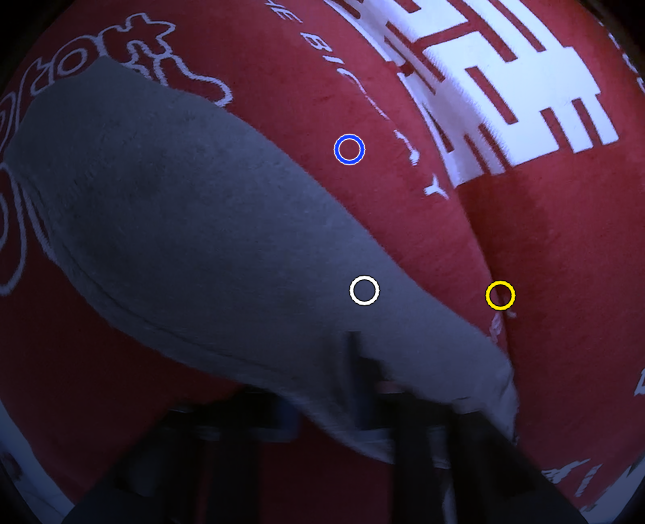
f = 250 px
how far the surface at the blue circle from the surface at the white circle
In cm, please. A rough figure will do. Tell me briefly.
Roughly 10 centimetres in a straight line.
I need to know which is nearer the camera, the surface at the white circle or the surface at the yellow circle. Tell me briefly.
The surface at the white circle is closer.
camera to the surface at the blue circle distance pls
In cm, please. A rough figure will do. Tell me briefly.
About 16 centimetres.
